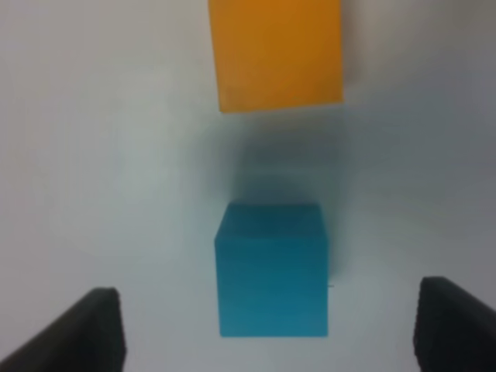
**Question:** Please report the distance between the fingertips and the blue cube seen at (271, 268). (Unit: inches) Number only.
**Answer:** 2.0

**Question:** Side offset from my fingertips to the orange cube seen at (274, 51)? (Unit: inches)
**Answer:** right: 0.3

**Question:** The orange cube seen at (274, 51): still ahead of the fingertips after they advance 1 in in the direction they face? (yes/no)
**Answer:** Yes

